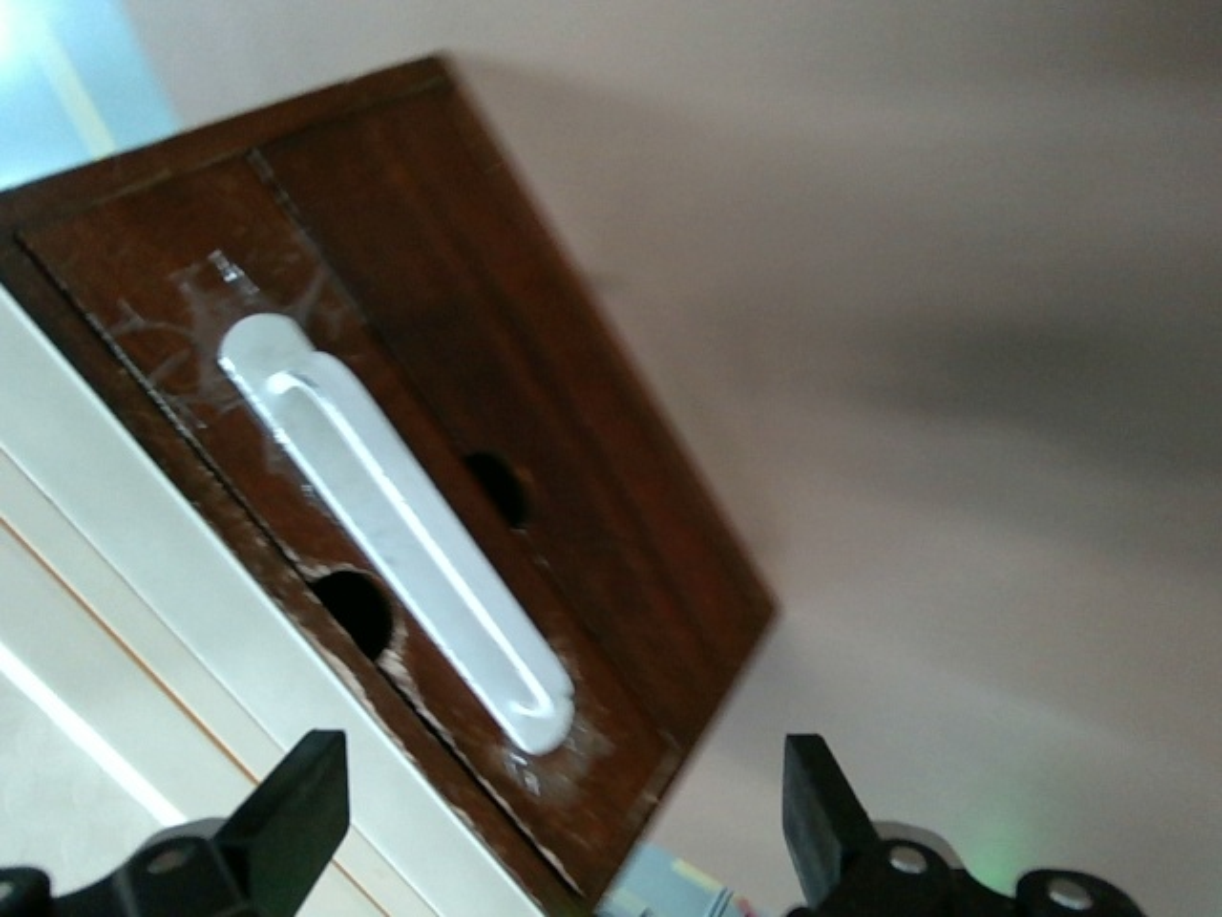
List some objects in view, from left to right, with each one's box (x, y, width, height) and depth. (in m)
dark brown wooden box: [0, 59, 771, 854]; 0.306 m
white plastic handle: [218, 313, 355, 442]; 0.261 m

